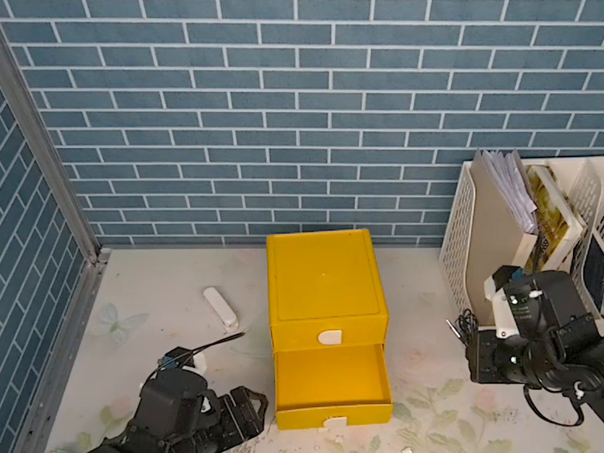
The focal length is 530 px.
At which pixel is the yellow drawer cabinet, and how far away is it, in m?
(327, 293), 0.864 m
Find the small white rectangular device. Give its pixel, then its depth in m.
(224, 311), 1.083 m
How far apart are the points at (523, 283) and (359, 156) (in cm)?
59.8
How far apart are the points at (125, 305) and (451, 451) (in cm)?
72.1
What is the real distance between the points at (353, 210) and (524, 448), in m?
0.600
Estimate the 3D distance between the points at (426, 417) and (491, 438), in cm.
11.7
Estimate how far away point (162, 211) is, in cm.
119.3
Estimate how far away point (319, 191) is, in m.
1.150
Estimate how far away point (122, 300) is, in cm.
114.0
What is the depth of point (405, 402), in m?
0.987
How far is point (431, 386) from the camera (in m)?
1.005
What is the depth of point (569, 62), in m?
0.939
